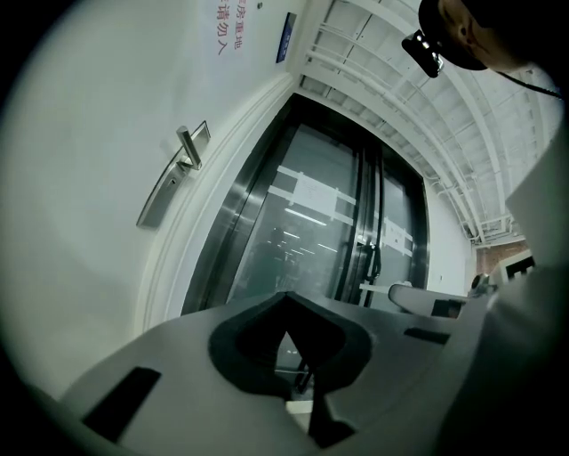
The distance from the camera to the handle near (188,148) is 9.0 inches.
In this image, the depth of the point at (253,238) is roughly 29.6 inches.
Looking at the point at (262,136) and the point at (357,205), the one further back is the point at (357,205).
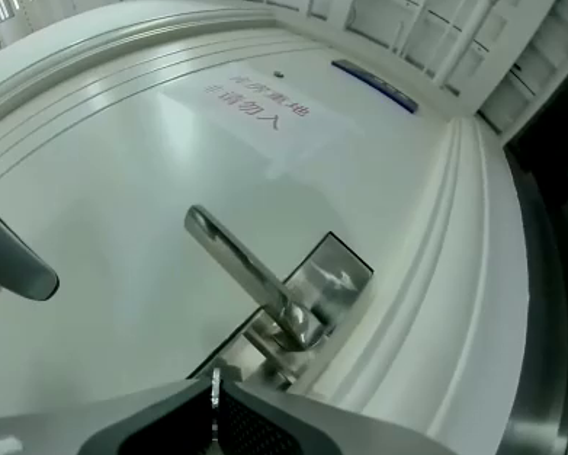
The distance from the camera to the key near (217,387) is 3.2 inches.
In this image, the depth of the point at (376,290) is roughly 9.3 inches.
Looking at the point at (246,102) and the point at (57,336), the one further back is the point at (246,102).
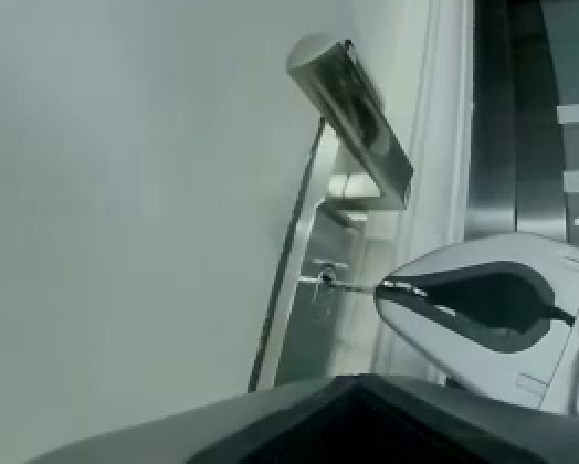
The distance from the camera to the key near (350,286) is 9.6 inches.
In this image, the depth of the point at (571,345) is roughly 4.3 inches.
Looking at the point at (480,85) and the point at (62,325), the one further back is the point at (480,85).
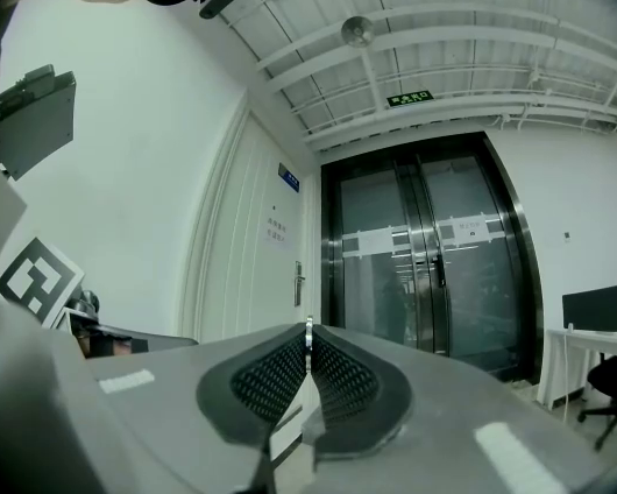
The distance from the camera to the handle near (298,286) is 50.6 inches.
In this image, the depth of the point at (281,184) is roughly 48.3 inches.
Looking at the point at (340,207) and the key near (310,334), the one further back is the point at (340,207).
